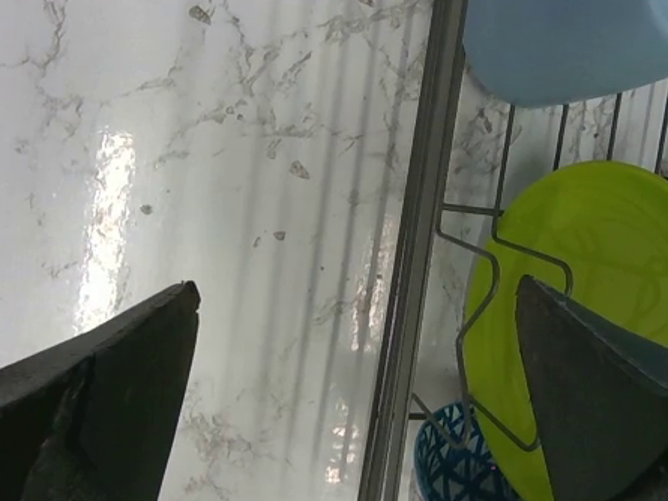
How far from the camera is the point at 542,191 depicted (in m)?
0.269

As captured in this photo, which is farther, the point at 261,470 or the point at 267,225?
the point at 261,470

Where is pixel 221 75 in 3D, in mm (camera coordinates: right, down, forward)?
(-53, -83, 277)

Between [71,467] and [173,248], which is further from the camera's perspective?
[173,248]

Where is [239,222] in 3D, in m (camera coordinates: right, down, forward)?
(-0.046, -0.014, 0.290)

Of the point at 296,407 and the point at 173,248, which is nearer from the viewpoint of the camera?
the point at 173,248

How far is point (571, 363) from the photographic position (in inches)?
4.27

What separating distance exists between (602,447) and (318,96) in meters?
0.226

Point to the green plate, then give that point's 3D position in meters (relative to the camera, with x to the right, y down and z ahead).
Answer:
[623,266], at (0.115, 0.006, 0.229)

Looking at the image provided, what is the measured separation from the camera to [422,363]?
32.2cm

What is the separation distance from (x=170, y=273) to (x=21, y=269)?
0.215ft

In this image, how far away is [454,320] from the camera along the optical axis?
1.054ft

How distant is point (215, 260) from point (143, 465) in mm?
180

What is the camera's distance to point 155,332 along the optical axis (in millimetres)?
123

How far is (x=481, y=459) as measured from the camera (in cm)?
29.4

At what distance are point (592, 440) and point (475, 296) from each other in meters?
0.216

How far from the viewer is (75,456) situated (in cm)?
9.0

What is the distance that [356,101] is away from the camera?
29.1 cm
